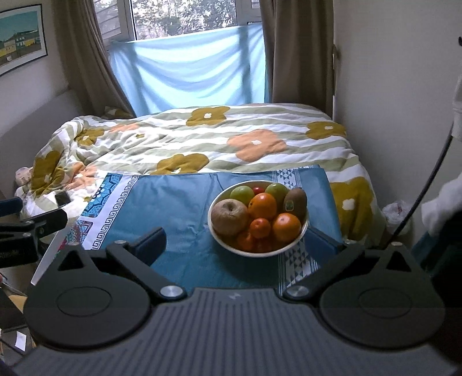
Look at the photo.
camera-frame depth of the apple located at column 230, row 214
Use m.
0.375 metres or so.
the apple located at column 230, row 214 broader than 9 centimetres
nope
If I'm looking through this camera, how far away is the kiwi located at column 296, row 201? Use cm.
That's 40.0 centimetres.
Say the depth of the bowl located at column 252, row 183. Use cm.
Its depth is about 49.2 centimetres.
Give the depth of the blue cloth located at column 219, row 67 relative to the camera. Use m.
Looks like 1.552 metres.
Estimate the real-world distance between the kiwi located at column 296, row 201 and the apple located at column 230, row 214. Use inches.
I get 5.1 inches.
